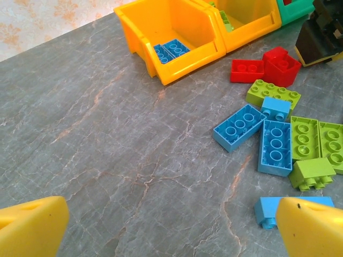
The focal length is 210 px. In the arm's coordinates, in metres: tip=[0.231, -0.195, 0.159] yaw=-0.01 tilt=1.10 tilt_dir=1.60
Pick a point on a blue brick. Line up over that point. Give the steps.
Blue brick: pixel (266, 210)
Where the gripper would land: (188, 251)
Offset right in the image ≈ 0.076 m
Offset up in the image ≈ 0.029 m
Image right, in the arm's axes = (cos(yaw), sin(yaw)) = (cos(-0.01), sin(-0.01)) = (1.000, -0.010)
Image up, in the arm's axes = (-sin(yaw), cos(yaw)) = (0.010, 1.000)
Move = offset right × image right + offset up × image up = 0.076 × (1.000, -0.010) + 0.029 × (0.010, 1.000) = (0.076, 0.028) m
Target = tip + move = (0.231, -0.195) + (0.076, 0.028) = (0.307, -0.167) m
Distance to move = √(0.076² + 0.028²) = 0.081 m
Lined up already (within 0.02 m)? 0.081 ≥ 0.02, so no
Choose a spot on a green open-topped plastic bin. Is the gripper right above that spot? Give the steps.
Green open-topped plastic bin: pixel (295, 8)
Where the gripper would land: (188, 251)
Offset right in the image ≈ 0.213 m
Offset up in the image ≈ 0.364 m
Image right, in the arm's axes = (cos(yaw), sin(yaw)) = (cos(-0.01), sin(-0.01)) = (1.000, -0.010)
Image up, in the arm's axes = (-sin(yaw), cos(yaw)) = (0.010, 1.000)
Move = offset right × image right + offset up × image up = 0.213 × (1.000, -0.010) + 0.364 × (0.010, 1.000) = (0.217, 0.362) m
Target = tip + move = (0.231, -0.195) + (0.217, 0.362) = (0.448, 0.167) m
Distance to move = √(0.217² + 0.362²) = 0.422 m
Lined up (within 0.02 m)? 0.422 ≥ 0.02, so no
